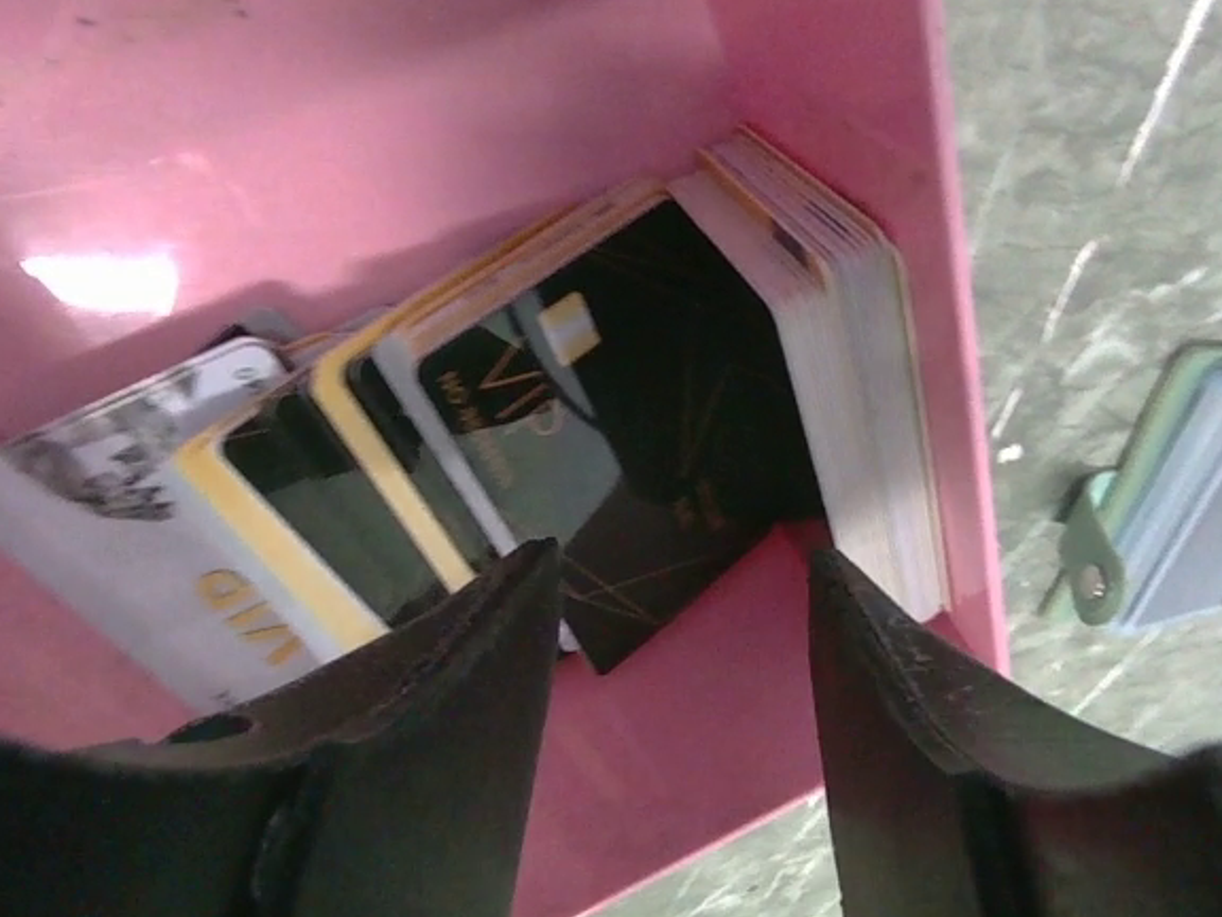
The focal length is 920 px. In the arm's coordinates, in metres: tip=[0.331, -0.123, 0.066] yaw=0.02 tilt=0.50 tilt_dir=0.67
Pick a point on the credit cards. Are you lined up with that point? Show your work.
Credit cards: pixel (629, 448)
Where the gripper would land: (623, 462)
Error right in the picture ≈ 0.001 m
Error up in the picture ≈ 0.002 m
Picture right, in the arm's axes = (cos(yaw), sin(yaw)) = (cos(0.02), sin(0.02)) = (1.000, 0.020)
Picture up, in the arm's axes = (-sin(yaw), cos(yaw)) = (-0.020, 1.000)
Move = error right × picture right + error up × picture up = 0.001 × (1.000, 0.020) + 0.002 × (-0.020, 1.000) = (0.001, 0.002) m
Goal = tip + move = (0.331, -0.123) + (0.001, 0.002) = (0.332, -0.121) m
Distance to move = √(0.001² + 0.002²) = 0.002 m
Lined up (within 0.02 m)? 0.002 < 0.02, so yes
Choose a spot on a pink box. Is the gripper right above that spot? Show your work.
Pink box: pixel (98, 279)
Where the gripper would land: (623, 462)
Error right in the picture ≈ -0.076 m
Error up in the picture ≈ 0.042 m
Picture right, in the arm's axes = (cos(yaw), sin(yaw)) = (cos(0.02), sin(0.02)) = (1.000, 0.020)
Picture up, in the arm's axes = (-sin(yaw), cos(yaw)) = (-0.020, 1.000)
Move = error right × picture right + error up × picture up = -0.076 × (1.000, 0.020) + 0.042 × (-0.020, 1.000) = (-0.077, 0.040) m
Goal = tip + move = (0.331, -0.123) + (-0.077, 0.040) = (0.254, -0.083) m
Distance to move = √((-0.077)² + 0.040²) = 0.087 m
Lined up (within 0.02 m)? 0.087 ≥ 0.02, so no
